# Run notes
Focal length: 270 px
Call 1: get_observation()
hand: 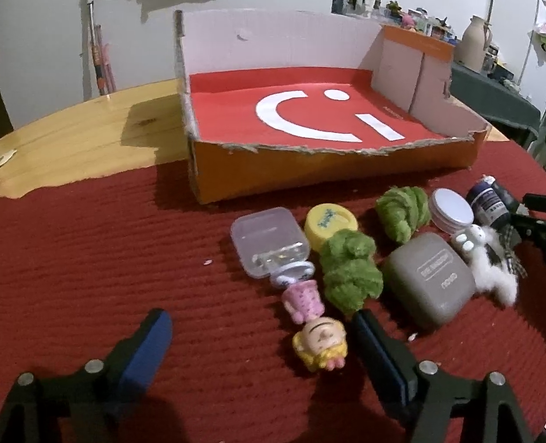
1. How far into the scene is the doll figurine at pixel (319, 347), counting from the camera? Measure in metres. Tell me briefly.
0.100 m or so.
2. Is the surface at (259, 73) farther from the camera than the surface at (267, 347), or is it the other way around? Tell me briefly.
The surface at (259, 73), by depth.
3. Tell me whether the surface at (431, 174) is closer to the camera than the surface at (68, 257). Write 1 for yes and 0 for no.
0
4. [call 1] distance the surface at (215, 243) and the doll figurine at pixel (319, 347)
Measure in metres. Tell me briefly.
They're about 0.090 m apart.
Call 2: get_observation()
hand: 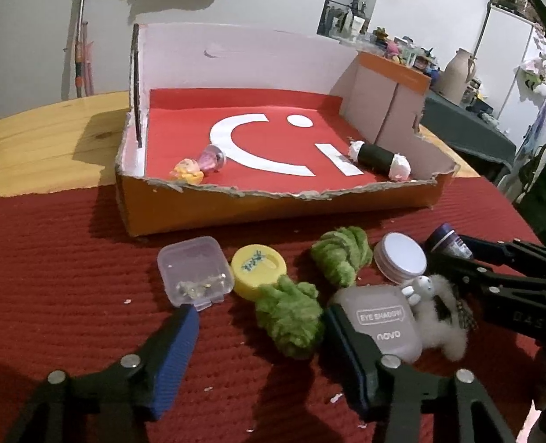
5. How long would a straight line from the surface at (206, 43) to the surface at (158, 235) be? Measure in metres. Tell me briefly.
0.236 m
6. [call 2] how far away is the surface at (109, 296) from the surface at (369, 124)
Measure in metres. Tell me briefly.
Somewhere around 0.324 m.
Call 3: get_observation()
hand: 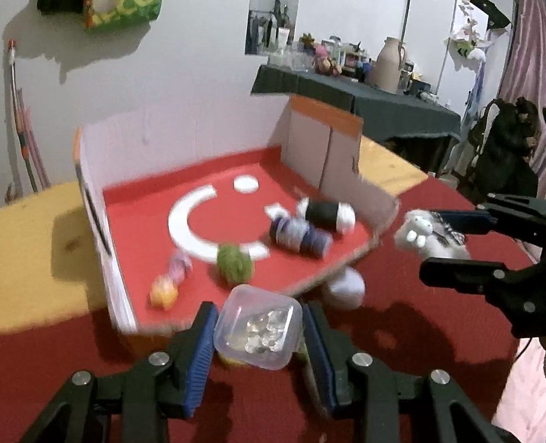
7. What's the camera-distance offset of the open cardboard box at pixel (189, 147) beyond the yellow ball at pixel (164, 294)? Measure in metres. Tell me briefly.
Roughly 0.129 m.
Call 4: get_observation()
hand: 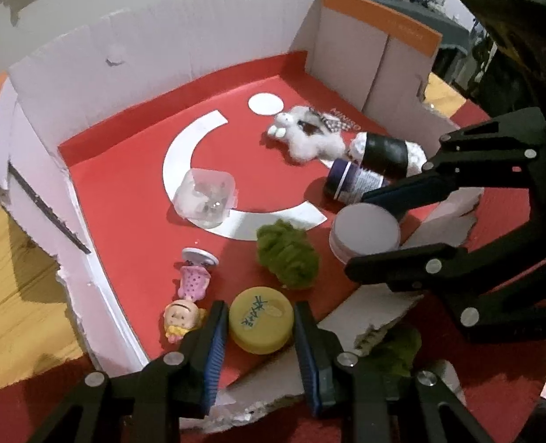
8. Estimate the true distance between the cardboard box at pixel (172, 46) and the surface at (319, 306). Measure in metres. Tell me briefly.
The distance is about 0.212 m.
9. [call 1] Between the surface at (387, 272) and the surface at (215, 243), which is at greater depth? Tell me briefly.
It's the surface at (215, 243).
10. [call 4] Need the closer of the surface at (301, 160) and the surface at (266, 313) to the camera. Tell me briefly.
The surface at (266, 313), it seems.
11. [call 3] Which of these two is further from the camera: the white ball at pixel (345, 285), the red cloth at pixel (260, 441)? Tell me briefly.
The white ball is further away.
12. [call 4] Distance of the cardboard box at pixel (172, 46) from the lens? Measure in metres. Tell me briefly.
The cardboard box at pixel (172, 46) sits about 0.168 m away.
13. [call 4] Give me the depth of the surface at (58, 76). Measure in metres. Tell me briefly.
About 0.121 m.
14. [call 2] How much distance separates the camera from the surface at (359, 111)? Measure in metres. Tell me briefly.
Close to 0.325 m.
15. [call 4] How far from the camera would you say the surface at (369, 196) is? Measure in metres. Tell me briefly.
0.144 m, roughly.
